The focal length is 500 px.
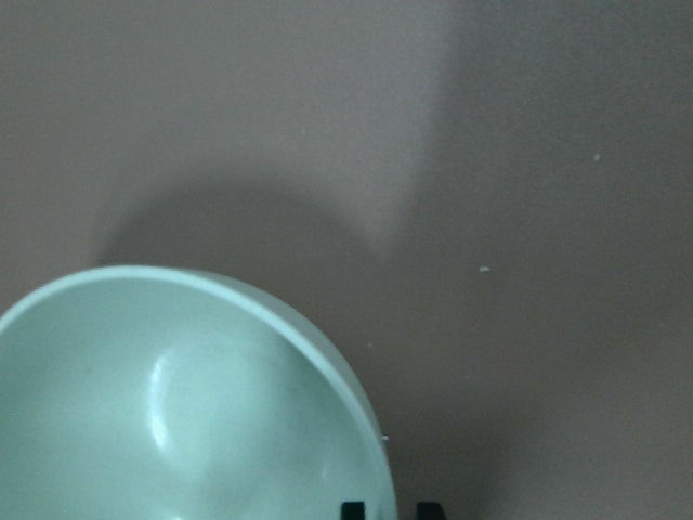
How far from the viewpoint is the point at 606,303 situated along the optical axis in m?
0.161

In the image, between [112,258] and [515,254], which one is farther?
[112,258]

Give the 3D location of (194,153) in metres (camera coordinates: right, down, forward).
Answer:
(-0.056, -0.038, 0.182)

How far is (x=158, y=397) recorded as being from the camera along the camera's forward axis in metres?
0.189

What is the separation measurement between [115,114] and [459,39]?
0.414 ft

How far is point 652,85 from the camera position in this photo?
0.149 metres

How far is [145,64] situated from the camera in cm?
18.1

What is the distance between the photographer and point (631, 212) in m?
0.155

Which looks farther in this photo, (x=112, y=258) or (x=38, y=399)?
(x=112, y=258)

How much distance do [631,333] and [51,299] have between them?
0.186 meters

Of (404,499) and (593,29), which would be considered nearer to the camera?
(593,29)

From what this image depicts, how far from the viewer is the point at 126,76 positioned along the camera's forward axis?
183 mm

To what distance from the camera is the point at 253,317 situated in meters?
0.178

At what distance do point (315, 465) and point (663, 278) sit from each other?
133 mm

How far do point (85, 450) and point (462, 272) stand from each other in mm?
148

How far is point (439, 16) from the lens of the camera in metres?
0.158

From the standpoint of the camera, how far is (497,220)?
6.45 inches

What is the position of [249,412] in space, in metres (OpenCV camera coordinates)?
(-0.036, 0.057, 0.186)

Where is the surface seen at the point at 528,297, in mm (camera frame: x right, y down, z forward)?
(60, 13, 166)

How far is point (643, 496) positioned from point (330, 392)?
4.37 inches

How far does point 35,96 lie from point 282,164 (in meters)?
0.103
